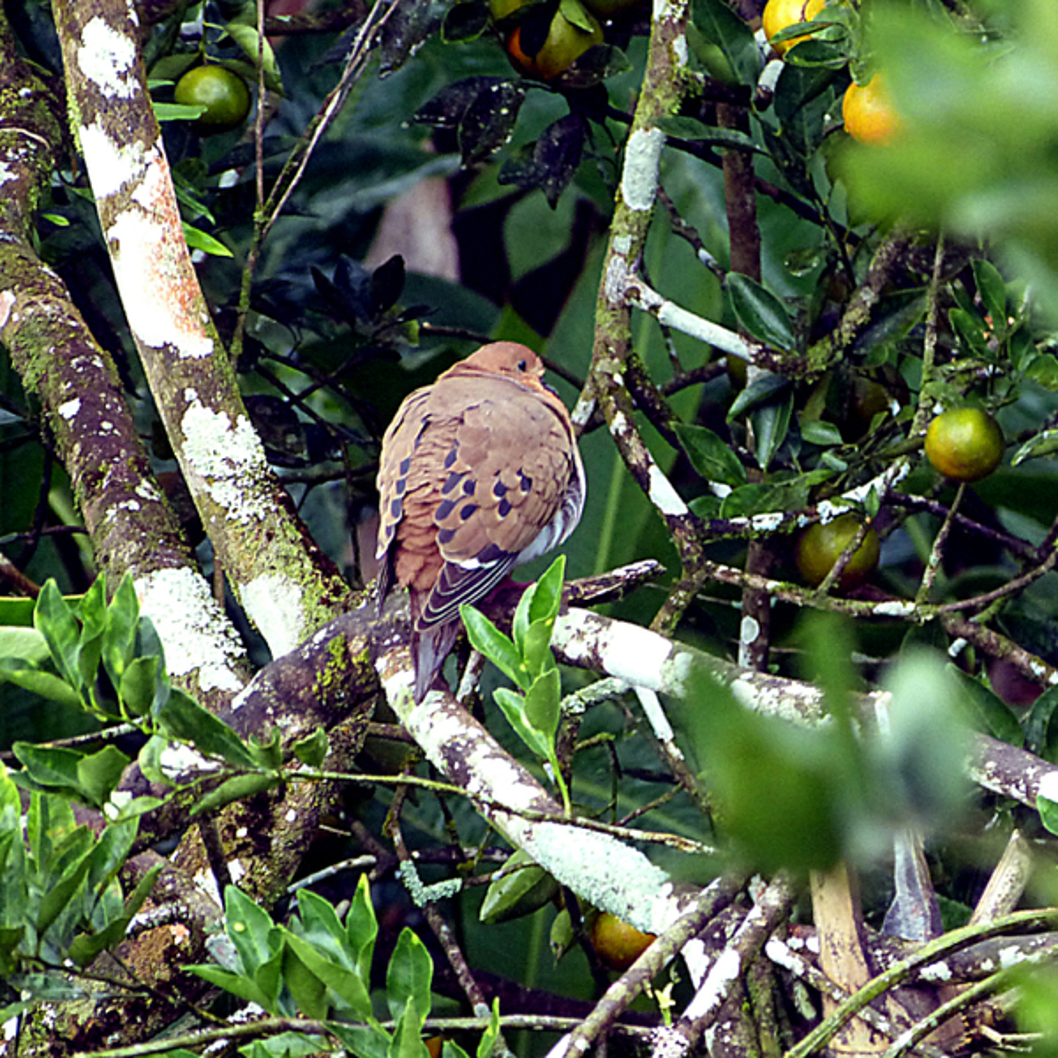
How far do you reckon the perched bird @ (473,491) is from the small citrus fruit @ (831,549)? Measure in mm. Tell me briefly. Roughly 244 mm.
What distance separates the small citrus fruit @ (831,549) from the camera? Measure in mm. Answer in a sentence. It's about 1128 mm away.
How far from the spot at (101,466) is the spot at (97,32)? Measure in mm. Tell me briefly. 270 mm
